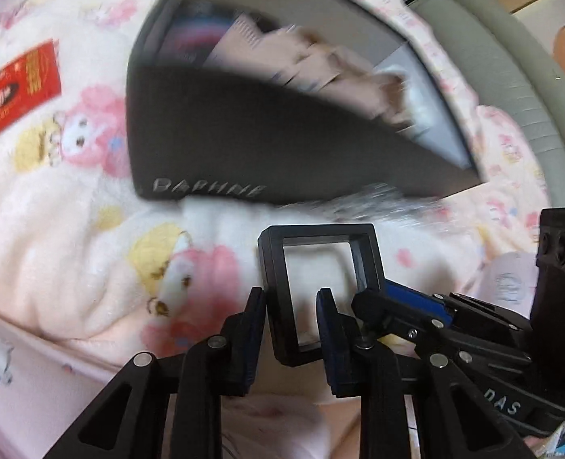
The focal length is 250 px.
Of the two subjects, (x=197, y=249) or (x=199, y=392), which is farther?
(x=197, y=249)

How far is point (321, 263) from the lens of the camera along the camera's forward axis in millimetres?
159

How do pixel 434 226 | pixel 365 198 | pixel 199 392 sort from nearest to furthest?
pixel 199 392
pixel 365 198
pixel 434 226

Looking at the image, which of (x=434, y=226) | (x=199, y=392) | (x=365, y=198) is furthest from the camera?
(x=434, y=226)

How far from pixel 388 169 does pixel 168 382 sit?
5.69 inches

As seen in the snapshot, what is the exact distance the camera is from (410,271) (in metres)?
0.199

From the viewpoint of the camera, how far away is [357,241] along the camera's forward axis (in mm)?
149

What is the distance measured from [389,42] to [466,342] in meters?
0.351

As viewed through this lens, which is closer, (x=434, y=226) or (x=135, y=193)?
(x=135, y=193)

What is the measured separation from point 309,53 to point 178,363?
0.670ft

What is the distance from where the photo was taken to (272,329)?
0.387ft

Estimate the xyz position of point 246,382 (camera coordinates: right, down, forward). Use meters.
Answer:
(-0.011, 0.048, 0.067)

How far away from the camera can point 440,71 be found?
427mm

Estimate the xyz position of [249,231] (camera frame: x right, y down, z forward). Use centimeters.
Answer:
(-2.0, 0.1, 15.1)

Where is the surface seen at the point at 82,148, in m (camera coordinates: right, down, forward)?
(-0.132, -0.054, 0.119)

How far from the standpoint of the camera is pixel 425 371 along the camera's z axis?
0.063 metres

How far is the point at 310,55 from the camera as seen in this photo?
0.500ft

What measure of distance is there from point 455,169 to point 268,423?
0.656 feet

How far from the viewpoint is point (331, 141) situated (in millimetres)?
98

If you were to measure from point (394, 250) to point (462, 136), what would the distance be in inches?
5.78

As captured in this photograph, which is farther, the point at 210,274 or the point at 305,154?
the point at 210,274

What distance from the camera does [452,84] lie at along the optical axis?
0.419 metres

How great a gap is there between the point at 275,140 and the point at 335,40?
0.262 m
